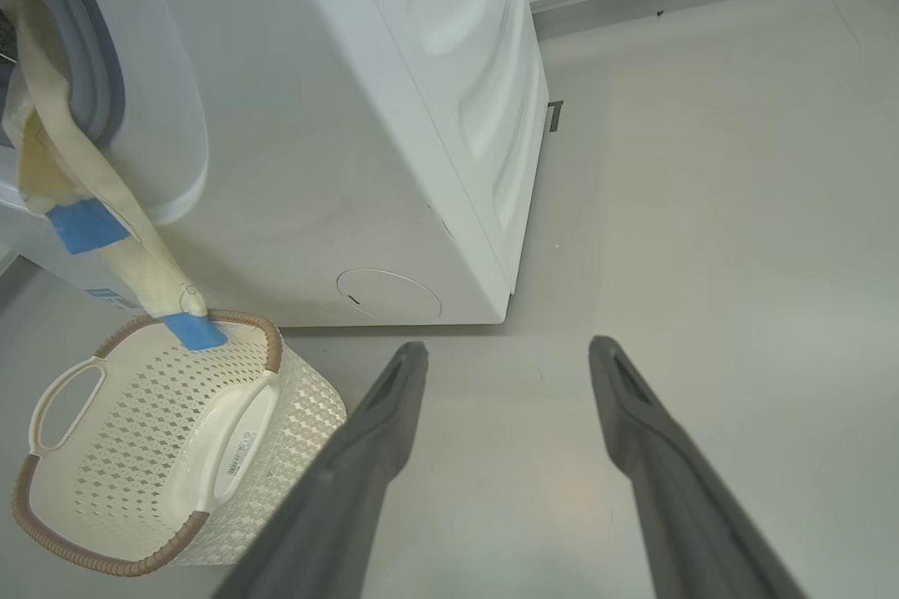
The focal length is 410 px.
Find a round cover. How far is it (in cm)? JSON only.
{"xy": [389, 293], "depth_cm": 42.3}
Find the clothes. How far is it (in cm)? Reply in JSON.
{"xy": [103, 241], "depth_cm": 33.9}
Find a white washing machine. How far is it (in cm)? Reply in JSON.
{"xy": [328, 166], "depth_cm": 28.4}
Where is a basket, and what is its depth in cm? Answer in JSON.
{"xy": [144, 391], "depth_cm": 48.8}
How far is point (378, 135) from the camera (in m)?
0.26
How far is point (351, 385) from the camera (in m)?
0.49
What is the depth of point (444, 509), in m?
0.38
